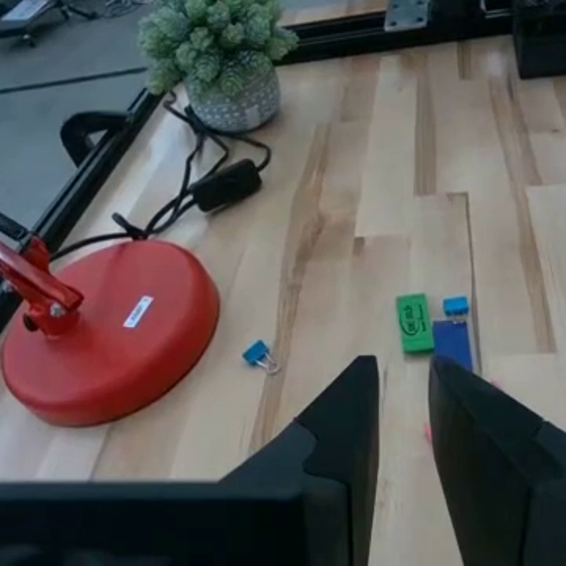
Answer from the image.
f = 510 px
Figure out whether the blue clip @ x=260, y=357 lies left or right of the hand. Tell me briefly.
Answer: The blue clip @ x=260, y=357 is positioned to the gripper's left.
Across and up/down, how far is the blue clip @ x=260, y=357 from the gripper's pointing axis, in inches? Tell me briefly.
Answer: It's 2.8 inches to the left and 3.8 inches down.
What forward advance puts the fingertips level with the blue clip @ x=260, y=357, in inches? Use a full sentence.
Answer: The forward offset of the blue clip @ x=260, y=357 from the gripper's fingertips along the approach axis is 7.6 inches.
